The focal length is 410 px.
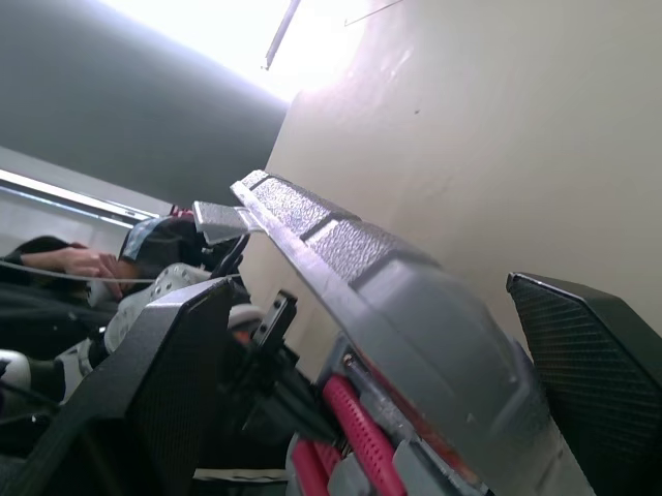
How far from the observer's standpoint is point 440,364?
69mm

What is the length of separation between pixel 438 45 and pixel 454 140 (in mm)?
116

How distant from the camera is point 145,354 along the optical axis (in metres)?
0.063

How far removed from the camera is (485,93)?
9.96 inches

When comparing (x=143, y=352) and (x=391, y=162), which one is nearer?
(x=143, y=352)

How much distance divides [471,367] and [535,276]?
3.3cm

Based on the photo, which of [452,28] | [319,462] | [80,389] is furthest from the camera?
[452,28]

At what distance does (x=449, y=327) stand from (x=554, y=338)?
0.023m

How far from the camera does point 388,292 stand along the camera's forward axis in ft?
0.246

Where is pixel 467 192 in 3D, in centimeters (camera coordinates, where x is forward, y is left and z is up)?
(23.2, -7.4, 3.2)

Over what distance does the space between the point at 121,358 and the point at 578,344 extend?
0.251 feet

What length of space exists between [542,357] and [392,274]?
1.45 inches

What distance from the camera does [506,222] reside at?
196 mm

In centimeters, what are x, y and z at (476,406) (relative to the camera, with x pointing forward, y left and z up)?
(7.0, -2.4, -2.7)

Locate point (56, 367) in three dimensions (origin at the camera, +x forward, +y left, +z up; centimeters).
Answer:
(38.7, 26.7, -11.2)

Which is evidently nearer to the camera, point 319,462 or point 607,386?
point 607,386

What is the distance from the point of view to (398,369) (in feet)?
0.222

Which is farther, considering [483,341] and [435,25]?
[435,25]

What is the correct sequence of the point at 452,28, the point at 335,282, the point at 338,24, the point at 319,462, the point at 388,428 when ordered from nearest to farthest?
1. the point at 335,282
2. the point at 388,428
3. the point at 319,462
4. the point at 452,28
5. the point at 338,24

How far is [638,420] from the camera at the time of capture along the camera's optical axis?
0.060 meters

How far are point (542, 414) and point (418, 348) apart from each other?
3.1cm

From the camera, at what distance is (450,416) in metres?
0.068

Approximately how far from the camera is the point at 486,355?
7.3 cm
